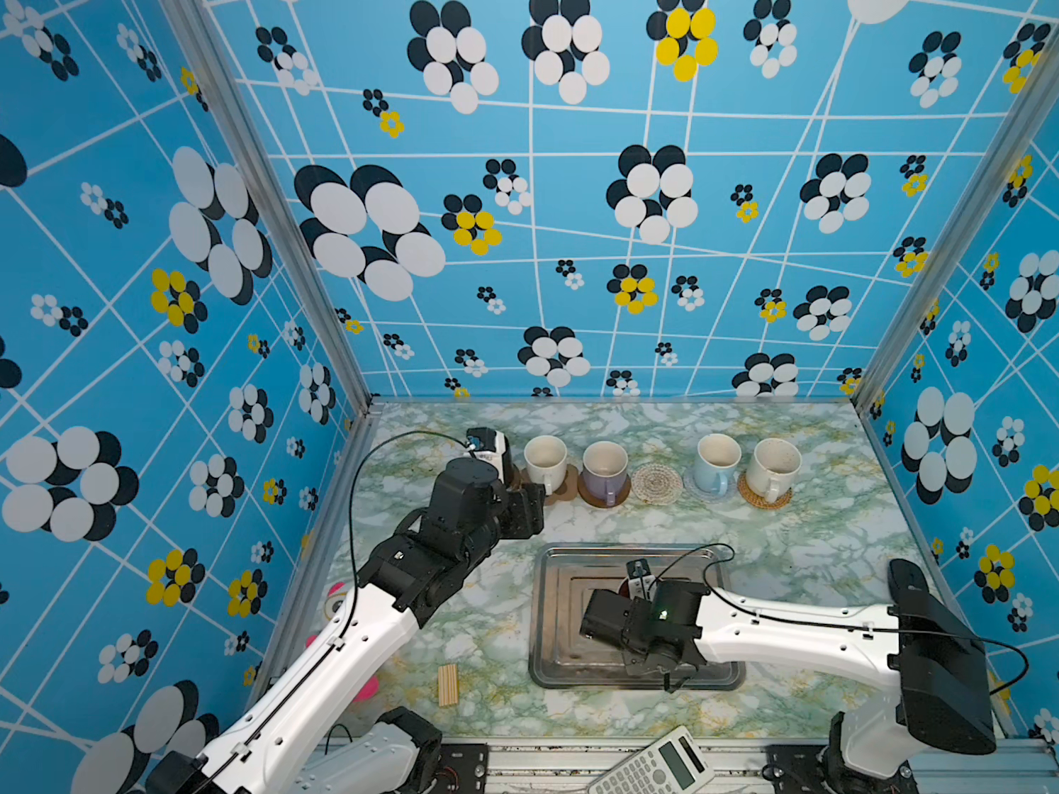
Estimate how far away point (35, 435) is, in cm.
52.6
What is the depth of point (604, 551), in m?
0.992
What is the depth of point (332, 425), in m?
1.150
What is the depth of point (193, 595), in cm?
74.5
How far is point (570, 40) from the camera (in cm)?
74.6
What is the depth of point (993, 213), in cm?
87.2
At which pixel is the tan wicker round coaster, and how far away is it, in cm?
(744, 490), 106.3 cm
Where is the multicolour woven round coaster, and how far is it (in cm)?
(654, 483), 107.3 cm
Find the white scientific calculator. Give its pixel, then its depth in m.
(661, 774), 0.739 m
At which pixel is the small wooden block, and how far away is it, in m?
(447, 675), 0.827 m
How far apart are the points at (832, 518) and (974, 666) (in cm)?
58.6
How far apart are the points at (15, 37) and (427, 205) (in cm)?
50.1
